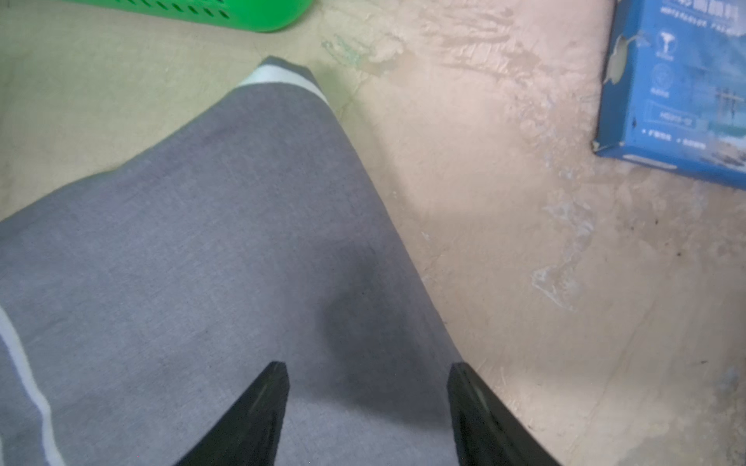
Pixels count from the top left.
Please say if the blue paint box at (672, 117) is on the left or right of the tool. Right.
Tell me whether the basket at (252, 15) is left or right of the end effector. Left.
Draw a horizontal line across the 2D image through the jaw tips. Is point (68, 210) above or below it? Above.
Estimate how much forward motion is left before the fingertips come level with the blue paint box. Approximately 0.091 meters.
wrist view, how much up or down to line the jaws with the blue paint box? 0.076 meters up.
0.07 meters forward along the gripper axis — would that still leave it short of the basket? Yep.
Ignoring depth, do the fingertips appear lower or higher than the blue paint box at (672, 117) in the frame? Lower.
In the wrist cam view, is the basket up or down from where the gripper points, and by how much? 0.119 meters up.
